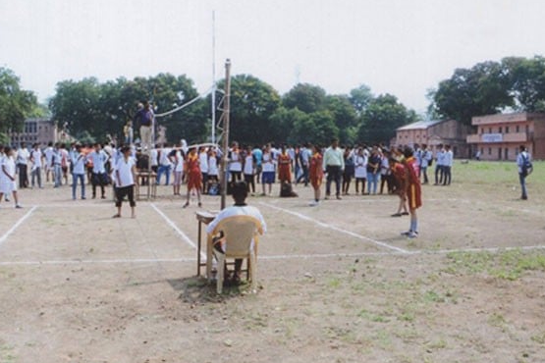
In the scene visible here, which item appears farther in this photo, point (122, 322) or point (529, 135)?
point (529, 135)

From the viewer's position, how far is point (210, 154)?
24678mm

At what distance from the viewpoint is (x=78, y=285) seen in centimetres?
854

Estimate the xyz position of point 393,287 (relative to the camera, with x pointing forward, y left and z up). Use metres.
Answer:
(8.62, -1.69, -1.49)

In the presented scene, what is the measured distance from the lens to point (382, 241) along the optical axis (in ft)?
41.9

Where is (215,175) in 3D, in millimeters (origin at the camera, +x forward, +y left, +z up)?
(24855, 2358, 264)

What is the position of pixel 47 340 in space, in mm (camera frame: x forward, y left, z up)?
(6172, 2320, -1646)

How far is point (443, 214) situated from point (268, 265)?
9294 millimetres

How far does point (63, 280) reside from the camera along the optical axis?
8.81 meters

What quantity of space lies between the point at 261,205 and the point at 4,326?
13.9 meters

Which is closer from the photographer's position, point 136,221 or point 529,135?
point 136,221

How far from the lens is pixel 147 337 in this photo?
6.31 meters

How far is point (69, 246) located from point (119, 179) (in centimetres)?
460

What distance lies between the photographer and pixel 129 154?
53.4 ft

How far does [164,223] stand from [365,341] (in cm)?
994

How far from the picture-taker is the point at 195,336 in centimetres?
640

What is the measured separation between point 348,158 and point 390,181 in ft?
6.52

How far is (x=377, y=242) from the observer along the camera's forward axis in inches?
497

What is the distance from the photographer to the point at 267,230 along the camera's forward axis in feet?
46.5

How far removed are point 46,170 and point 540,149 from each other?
69940 mm

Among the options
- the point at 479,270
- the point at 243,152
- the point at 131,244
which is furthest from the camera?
the point at 243,152

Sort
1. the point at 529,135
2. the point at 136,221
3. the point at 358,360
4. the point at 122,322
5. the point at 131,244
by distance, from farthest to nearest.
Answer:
the point at 529,135
the point at 136,221
the point at 131,244
the point at 122,322
the point at 358,360

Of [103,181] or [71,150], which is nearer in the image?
[103,181]
